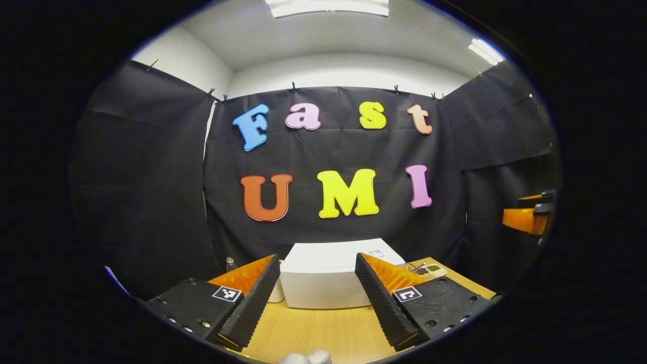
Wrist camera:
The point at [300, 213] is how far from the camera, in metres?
0.835 metres
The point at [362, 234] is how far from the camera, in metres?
0.828 metres
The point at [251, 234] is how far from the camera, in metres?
0.785 metres
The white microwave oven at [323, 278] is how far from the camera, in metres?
0.382 metres
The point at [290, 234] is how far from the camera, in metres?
0.809 metres
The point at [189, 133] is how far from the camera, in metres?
0.647 metres
